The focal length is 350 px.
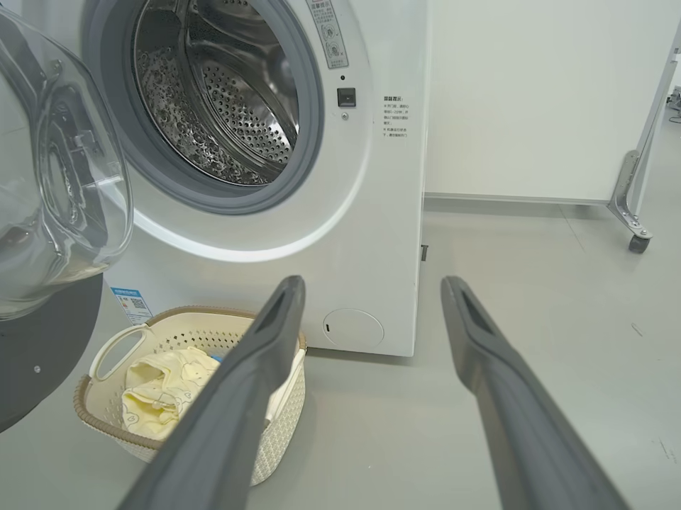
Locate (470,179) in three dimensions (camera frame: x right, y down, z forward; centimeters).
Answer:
(41.3, -24.2, 110.2)

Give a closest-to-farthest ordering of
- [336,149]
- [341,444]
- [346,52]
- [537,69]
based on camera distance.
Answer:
1. [346,52]
2. [336,149]
3. [341,444]
4. [537,69]

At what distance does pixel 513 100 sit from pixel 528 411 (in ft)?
3.598

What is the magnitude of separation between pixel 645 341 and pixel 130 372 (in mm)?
978

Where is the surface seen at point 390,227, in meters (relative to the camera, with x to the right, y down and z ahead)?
(0.072, -0.042, 0.504)

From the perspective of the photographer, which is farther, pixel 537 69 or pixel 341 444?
pixel 537 69

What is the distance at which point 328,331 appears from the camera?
64.8cm

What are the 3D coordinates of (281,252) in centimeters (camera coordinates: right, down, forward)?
(-9.5, -0.5, 57.3)

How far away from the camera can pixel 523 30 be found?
87.1cm

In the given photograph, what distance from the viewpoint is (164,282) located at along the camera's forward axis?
65.7 cm

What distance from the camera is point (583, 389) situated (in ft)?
1.928

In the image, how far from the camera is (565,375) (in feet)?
2.025

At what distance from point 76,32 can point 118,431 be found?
514 millimetres

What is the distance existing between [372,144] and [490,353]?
40.2cm

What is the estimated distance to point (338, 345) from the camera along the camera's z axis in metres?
0.663

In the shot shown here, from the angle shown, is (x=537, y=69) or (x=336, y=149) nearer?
(x=336, y=149)

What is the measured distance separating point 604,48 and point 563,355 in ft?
2.543

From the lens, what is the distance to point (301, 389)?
0.550m

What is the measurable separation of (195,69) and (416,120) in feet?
2.093

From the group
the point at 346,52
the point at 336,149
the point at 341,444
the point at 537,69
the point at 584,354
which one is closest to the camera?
the point at 346,52

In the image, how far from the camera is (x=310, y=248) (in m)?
0.551

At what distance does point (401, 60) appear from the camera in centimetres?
39.4
